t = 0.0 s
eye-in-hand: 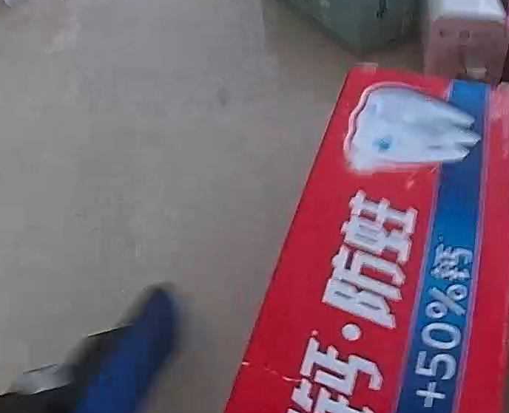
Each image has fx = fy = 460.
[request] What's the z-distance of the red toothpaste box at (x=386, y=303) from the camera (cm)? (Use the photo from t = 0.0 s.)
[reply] 8.0
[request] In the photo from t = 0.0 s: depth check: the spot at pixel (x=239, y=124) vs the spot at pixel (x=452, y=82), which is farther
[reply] spot at pixel (x=239, y=124)
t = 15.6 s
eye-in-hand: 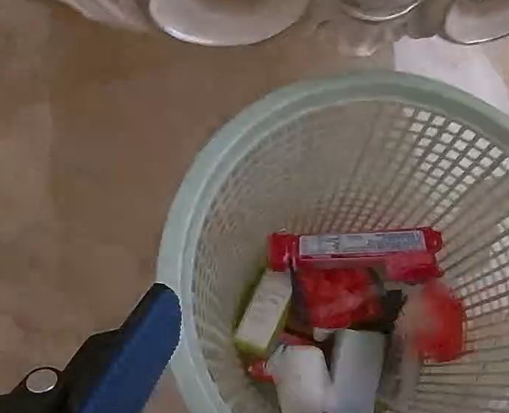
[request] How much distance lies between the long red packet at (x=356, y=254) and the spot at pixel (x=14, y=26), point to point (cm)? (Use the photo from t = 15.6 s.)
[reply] 53.6
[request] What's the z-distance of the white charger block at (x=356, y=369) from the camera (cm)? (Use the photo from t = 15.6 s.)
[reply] 33.1
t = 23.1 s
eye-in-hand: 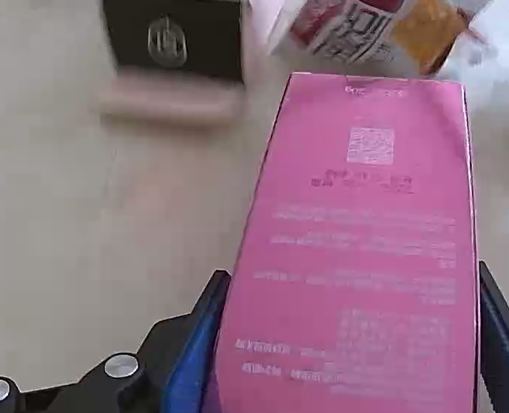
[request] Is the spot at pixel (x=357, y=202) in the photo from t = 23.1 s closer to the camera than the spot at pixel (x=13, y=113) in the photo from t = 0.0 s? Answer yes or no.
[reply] yes
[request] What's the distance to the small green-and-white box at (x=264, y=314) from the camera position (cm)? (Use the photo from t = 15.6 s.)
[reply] 35.9
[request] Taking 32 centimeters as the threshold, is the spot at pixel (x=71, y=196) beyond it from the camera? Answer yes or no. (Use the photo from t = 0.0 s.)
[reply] no
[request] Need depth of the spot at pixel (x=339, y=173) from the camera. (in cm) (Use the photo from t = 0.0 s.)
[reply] 9.8
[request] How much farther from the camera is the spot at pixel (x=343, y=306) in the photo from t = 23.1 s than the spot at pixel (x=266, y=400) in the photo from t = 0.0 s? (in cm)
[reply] 2.1
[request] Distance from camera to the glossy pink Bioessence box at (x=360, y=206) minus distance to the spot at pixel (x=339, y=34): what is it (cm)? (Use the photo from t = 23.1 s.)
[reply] -6.6
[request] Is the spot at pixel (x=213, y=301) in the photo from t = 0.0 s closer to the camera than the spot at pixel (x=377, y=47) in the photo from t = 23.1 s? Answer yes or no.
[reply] yes
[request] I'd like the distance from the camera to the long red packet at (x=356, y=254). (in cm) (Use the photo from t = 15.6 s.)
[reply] 34.5
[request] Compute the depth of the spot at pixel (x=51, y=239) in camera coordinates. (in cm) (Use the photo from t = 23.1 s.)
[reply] 14.9
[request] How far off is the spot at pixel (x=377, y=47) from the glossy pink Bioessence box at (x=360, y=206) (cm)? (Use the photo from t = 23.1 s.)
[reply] 9.9
